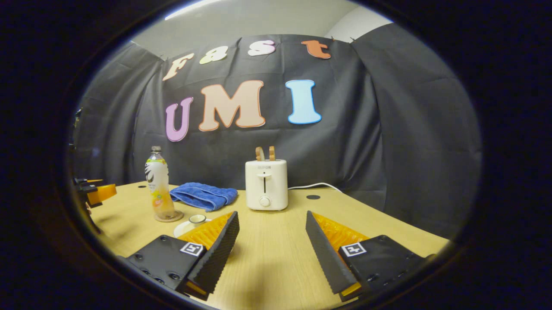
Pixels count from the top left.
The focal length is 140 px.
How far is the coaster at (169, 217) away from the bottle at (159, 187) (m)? About 0.110 m.
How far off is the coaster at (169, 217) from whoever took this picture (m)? About 0.281 m.
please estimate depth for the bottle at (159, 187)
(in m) About 0.266 m.
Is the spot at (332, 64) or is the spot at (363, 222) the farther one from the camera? The spot at (332, 64).
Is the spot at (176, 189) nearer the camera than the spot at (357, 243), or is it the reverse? The spot at (357, 243).
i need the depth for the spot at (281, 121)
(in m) About 0.767 m.
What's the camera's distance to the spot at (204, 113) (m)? About 0.760 m.
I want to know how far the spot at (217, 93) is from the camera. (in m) About 0.754 m.
